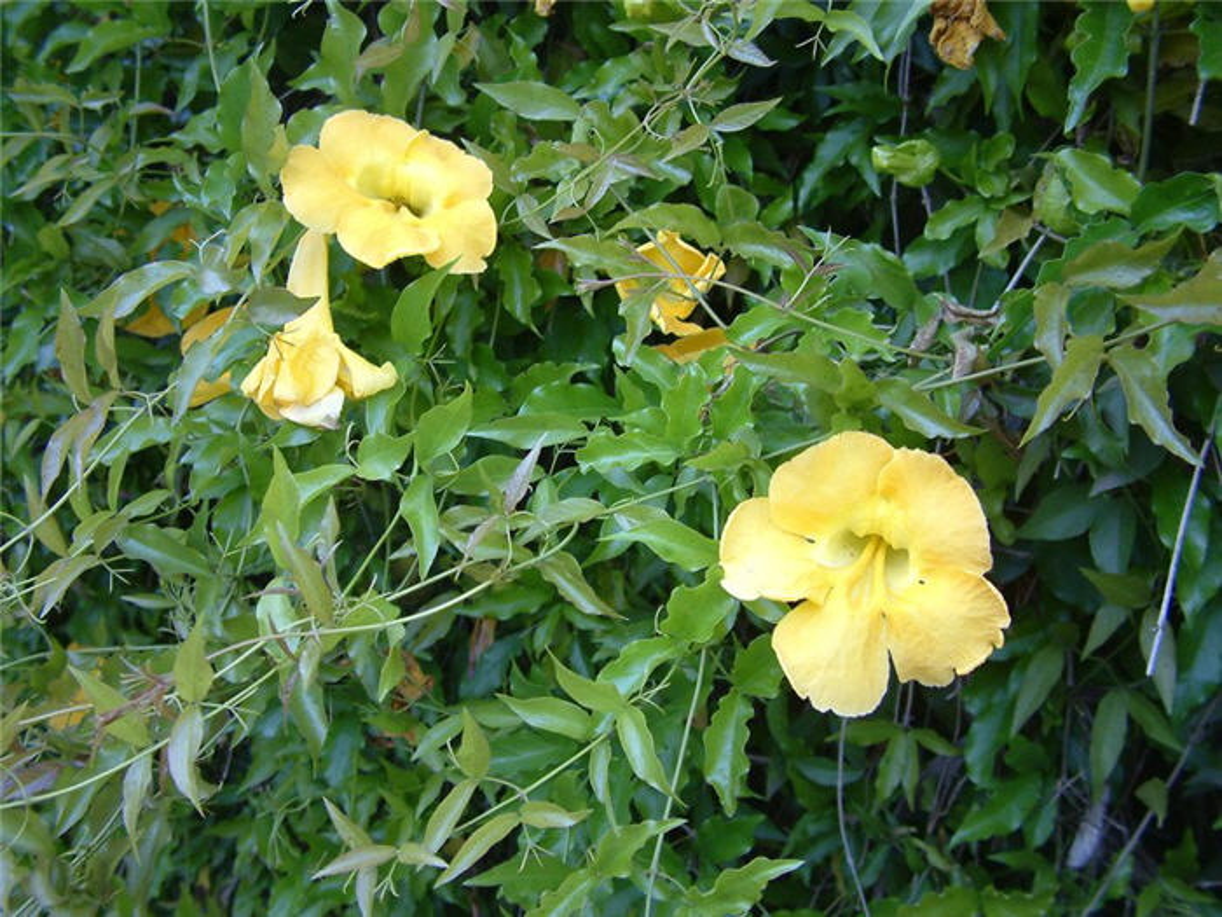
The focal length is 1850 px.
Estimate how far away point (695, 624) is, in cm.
55.2
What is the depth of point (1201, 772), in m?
0.65
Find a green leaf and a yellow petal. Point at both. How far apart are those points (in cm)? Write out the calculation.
Green leaf: pixel (1116, 264), depth: about 52.3 cm
Yellow petal: pixel (933, 512), depth: about 50.7 cm
Offset in the image plane: about 8.9 cm
Depth offset = 52.3 - 50.7 = 1.6 cm
Straight-line distance = sqrt(offset in the image plane^2 + depth offset^2) = sqrt(8.9^2 + 1.6^2) = 9.0 cm
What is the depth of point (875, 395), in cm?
54.0
